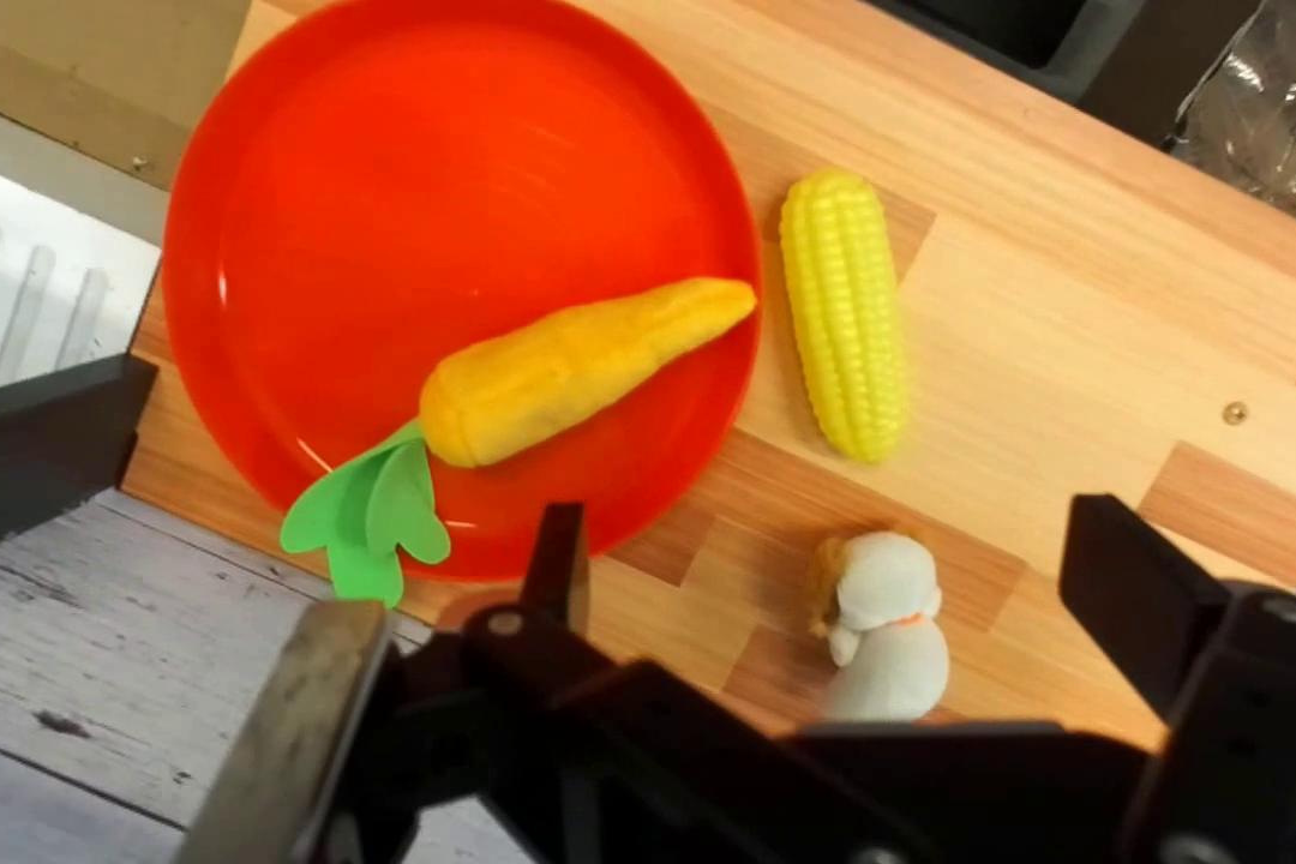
Estimate the distance from the camera to the yellow corn toy at (x=843, y=283). 26.2 centimetres
Distance between the yellow corn toy at (x=843, y=283) and the red-orange plate at (x=459, y=175) please 12.5 centimetres
How long is the yellow corn toy at (x=843, y=283) physically? 9.0 centimetres
Across, is the yellow corn toy at (x=843, y=283) bigger than 6.2 centimetres? no
